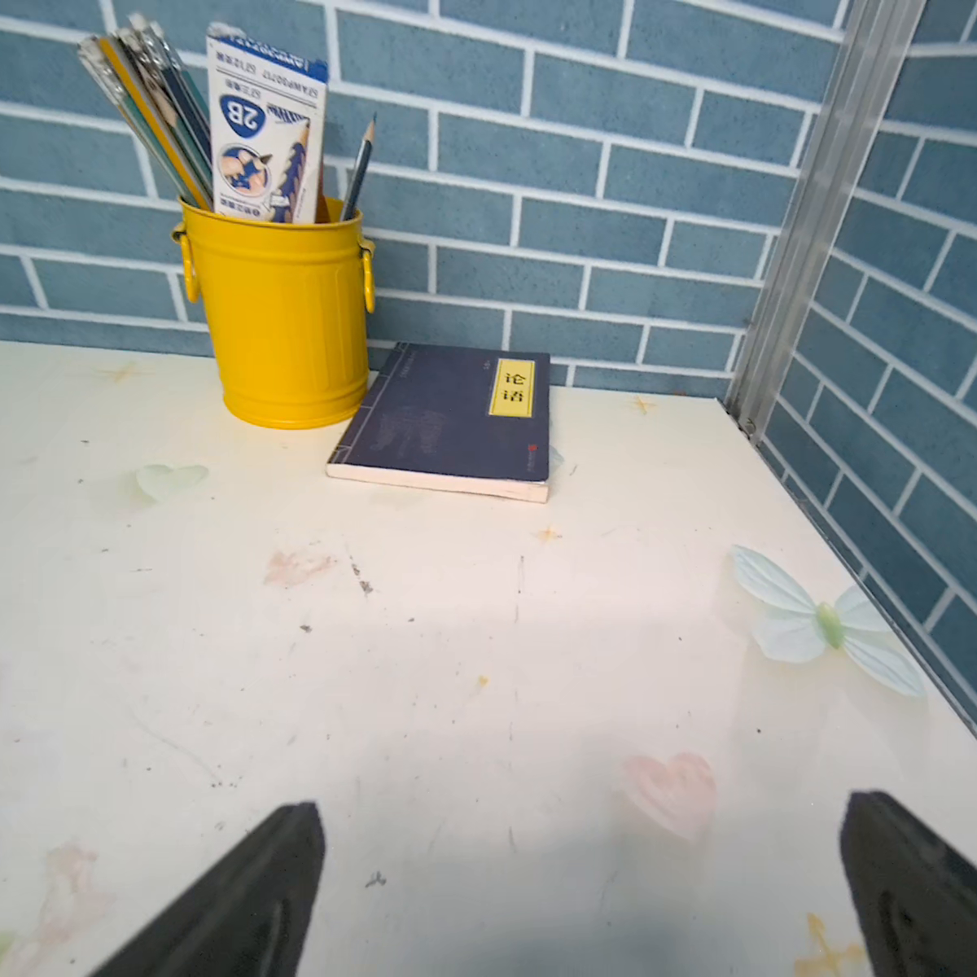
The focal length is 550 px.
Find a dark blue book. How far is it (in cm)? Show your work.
Location: (448, 425)
Opposite edges: (357, 413), (548, 428)
Apparent size = √((548 - 357)² + (428 - 413)²) = 192 px
Actual size ≈ 12.9 cm
Depth = focal length × actual size / apparent size = 550 × 12.9 / 192 = 37.0 cm
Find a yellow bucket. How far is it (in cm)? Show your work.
Location: (279, 279)
Opposite edges: (262, 426), (277, 224)
Apparent size = √((277 - 262)² + (426 - 224)²) = 203 px
Actual size ≈ 11.7 cm
Depth = focal length × actual size / apparent size = 550 × 11.7 / 203 = 31.7 cm
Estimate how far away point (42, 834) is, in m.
0.169
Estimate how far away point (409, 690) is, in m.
0.227
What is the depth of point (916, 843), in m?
0.076
